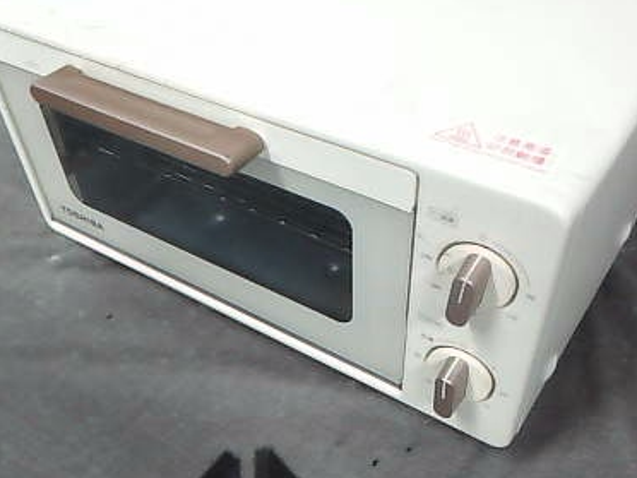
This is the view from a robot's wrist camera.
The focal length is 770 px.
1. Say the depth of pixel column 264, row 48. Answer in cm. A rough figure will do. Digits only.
40
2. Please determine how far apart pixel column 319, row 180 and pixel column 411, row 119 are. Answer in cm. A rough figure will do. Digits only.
5
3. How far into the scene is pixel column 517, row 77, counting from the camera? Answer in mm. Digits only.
370
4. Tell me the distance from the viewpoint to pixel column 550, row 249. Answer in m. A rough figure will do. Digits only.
0.32
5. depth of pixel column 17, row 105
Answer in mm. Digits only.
487
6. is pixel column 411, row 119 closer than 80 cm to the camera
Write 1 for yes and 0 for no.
1
